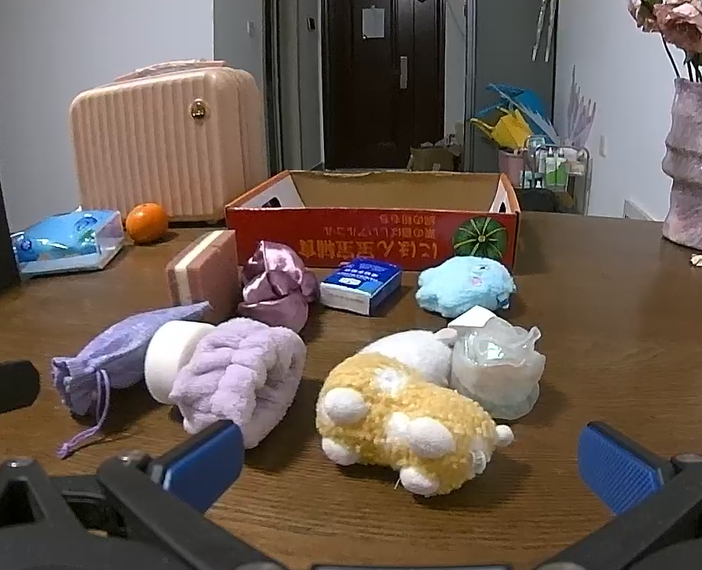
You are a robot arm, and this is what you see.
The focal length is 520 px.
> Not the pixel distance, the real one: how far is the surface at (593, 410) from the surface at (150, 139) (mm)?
I'd say 700 millimeters.
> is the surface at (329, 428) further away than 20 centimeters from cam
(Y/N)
Y
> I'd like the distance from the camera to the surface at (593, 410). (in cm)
Maybe 32.0 centimeters.
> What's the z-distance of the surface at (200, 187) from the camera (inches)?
Depth: 29.4 inches.
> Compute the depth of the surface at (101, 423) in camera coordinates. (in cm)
It's 31.1 centimeters away.
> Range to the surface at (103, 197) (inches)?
About 30.7 inches.
